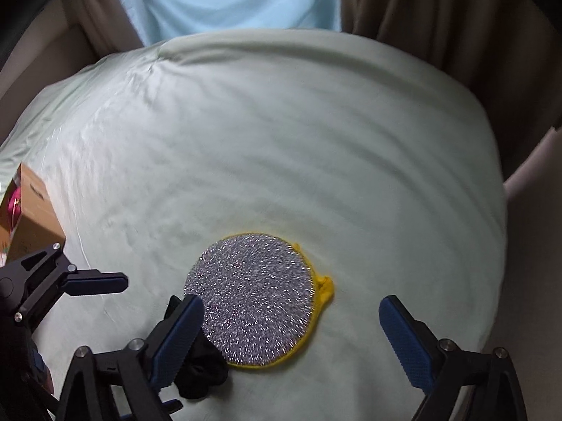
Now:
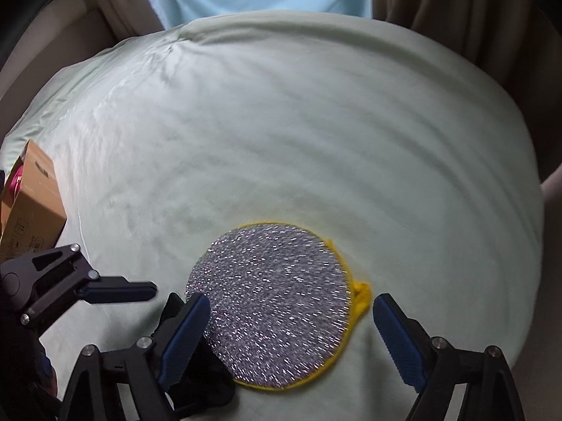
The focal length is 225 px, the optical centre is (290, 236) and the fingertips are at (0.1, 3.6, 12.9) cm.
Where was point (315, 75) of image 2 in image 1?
[285, 95]
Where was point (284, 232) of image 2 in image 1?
[259, 240]
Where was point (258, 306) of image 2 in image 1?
[242, 300]
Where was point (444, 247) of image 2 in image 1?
[400, 243]
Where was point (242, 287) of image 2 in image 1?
[228, 285]
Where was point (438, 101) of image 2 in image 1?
[398, 109]
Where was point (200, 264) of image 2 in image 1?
[194, 270]
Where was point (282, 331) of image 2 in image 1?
[262, 318]
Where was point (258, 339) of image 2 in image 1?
[243, 326]
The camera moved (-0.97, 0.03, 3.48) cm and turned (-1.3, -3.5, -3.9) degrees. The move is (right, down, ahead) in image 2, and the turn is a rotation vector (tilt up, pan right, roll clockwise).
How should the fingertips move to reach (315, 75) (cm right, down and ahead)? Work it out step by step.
In image 1: (285, 95)
Lens distortion: too large to triangulate
Depth by eye ~ 21.7 cm
Right of the camera ~ 3.0 cm
Down from the camera ~ -19.4 cm
From the fingertips = (right, down, depth) - fingertips = (3.0, -19.4, 21.7) - (0.1, 3.6, 12.9) = (2.9, -23.0, 8.8) cm
Between the fingers? no
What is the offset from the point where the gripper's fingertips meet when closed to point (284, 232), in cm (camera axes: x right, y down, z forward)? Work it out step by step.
In image 1: (259, 240)
Lens distortion: small
With the camera's turn undone = (259, 240) rotated by (1.3, 3.5, 3.9) degrees = (273, 233)
Disparity in x = 273 - 284 = -11 px
Pixels from centre = 273 - 290 = -17 px
Depth = (focal length * move right - pixels from centre * move ahead) / disparity = (225 * (-0.97) - (-17) * 3.48) / (-11) = (-218.25 - (-59.16)) / (-11) = -159.09 / (-11) = 14.5 cm
Right of the camera = (x - centre x) * depth / focal length = (284 - 290) * 14.5 / 225 = -0.4 cm
Down from the camera = (y - centre y) * depth / focal length = (232 - 236) * 14.5 / 225 = -0.3 cm
From the fingertips = (right, down, depth) - fingertips = (-0.4, -0.3, 14.5) - (0.1, 3.6, 12.9) = (-0.5, -3.9, 1.6) cm
Between the fingers? no
